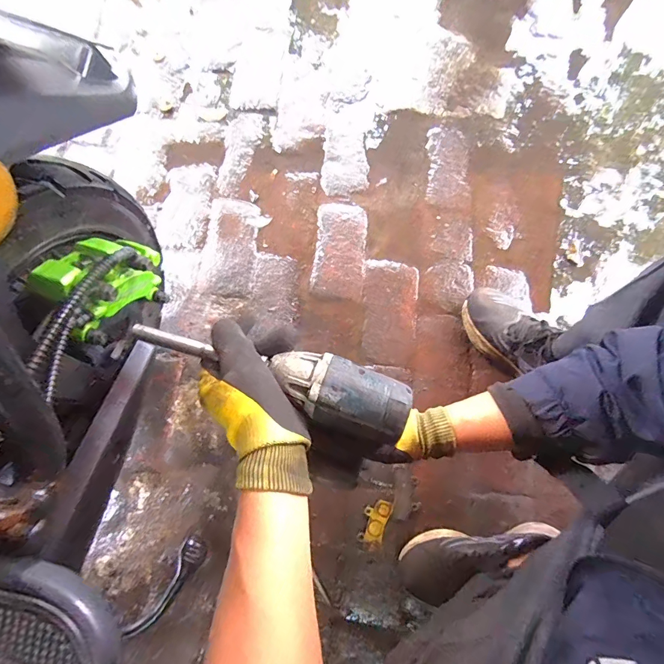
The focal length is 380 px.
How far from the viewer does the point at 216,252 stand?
2.350ft

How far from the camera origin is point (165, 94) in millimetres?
785

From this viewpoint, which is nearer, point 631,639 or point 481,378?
point 631,639

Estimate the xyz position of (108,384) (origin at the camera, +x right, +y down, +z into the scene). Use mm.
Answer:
(-238, 55, 406)

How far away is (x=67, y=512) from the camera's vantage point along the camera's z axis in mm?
325

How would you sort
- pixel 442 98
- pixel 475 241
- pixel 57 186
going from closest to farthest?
1. pixel 57 186
2. pixel 475 241
3. pixel 442 98

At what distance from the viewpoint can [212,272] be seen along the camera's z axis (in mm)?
706

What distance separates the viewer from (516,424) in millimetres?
375

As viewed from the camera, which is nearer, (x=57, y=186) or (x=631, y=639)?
(x=631, y=639)

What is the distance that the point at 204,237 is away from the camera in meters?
0.73

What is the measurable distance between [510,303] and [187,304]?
564mm

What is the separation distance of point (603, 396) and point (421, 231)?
0.47m

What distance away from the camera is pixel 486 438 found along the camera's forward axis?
15.14 inches

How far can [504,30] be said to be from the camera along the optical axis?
89.1 cm

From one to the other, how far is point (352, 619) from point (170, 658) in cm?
27.8

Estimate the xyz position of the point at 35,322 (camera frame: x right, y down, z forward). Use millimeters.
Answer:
(-272, -9, 351)

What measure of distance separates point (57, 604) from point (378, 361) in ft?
1.76

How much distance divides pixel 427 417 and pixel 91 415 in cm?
34.1

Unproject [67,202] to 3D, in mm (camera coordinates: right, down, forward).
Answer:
(-250, -122, 360)

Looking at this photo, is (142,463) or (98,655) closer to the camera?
(98,655)

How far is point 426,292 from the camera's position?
2.291 feet

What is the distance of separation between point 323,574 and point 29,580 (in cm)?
50.6

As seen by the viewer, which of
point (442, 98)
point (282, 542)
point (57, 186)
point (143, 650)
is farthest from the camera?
point (442, 98)
